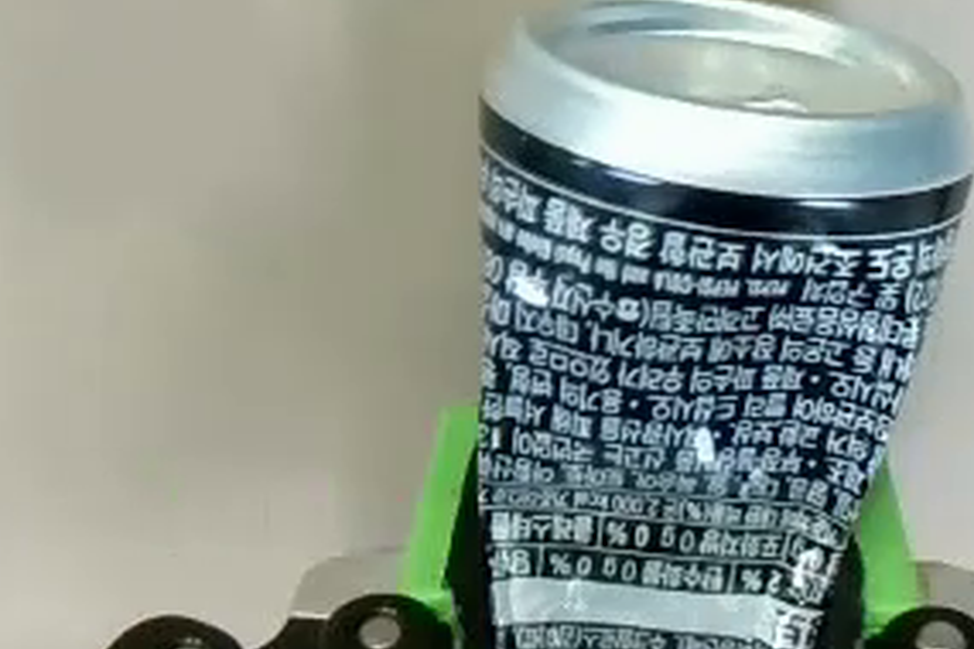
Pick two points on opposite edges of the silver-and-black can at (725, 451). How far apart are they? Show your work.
Actual size ≈ 3.9 cm
Edge pixels: (479, 444), (882, 457)
Size in pixels = √((882 − 479)² + (457 − 444)²) = 403 px
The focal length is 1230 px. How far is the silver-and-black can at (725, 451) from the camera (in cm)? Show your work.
Depth = focal length × actual size / size in pixels = 1230 × 3.9 / 403 = 11.9 cm
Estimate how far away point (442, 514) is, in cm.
12.8
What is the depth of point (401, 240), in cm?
14.6
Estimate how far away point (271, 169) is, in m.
0.14
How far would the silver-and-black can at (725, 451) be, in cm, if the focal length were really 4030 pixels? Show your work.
Depth = focal length × actual size / size in pixels = 4030 × 3.9 / 403 = 39.0 cm
